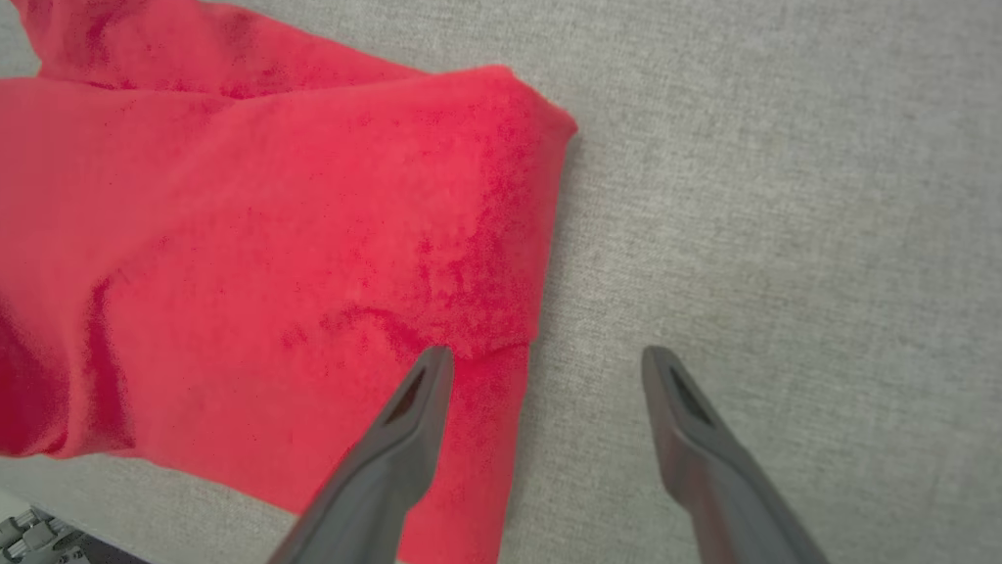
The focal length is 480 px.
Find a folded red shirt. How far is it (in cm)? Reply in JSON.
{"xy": [209, 259], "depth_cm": 13.7}
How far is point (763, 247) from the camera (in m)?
0.150
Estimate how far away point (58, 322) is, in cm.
14.8
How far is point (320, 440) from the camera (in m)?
0.143
